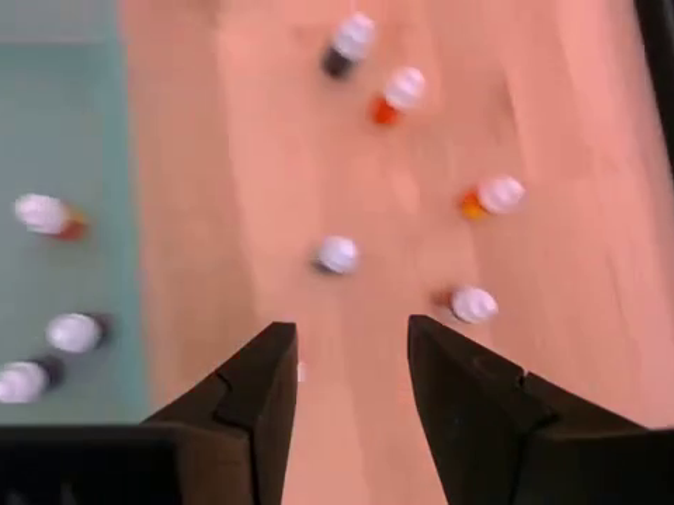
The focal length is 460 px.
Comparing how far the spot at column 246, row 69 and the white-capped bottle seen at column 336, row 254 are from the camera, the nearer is the white-capped bottle seen at column 336, row 254.
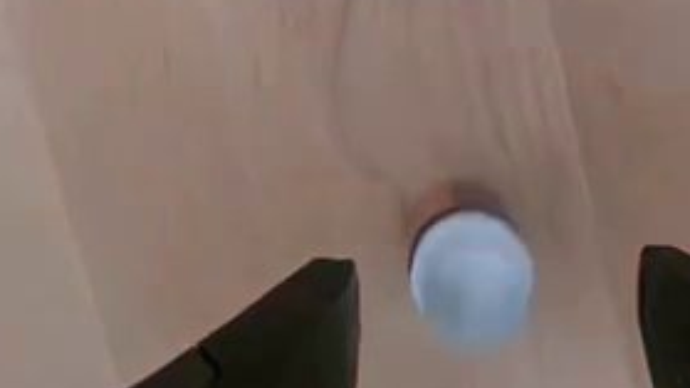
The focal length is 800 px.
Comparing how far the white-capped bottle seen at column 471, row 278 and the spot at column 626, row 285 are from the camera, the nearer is the white-capped bottle seen at column 471, row 278.
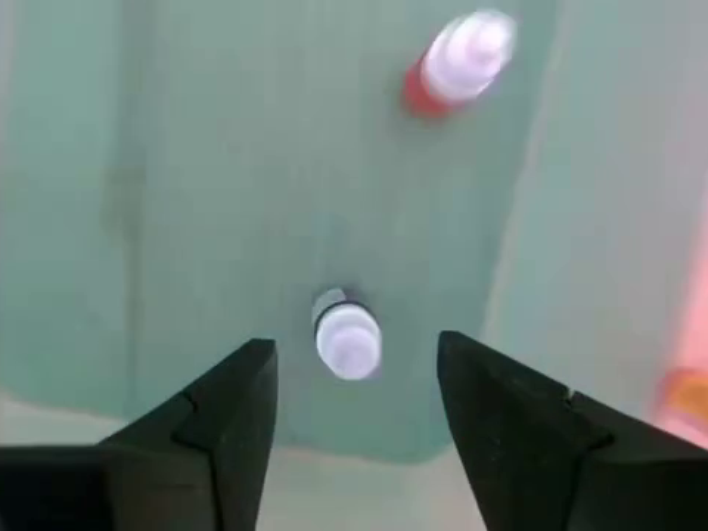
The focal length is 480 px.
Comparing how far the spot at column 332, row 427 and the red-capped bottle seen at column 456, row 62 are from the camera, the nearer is the red-capped bottle seen at column 456, row 62.
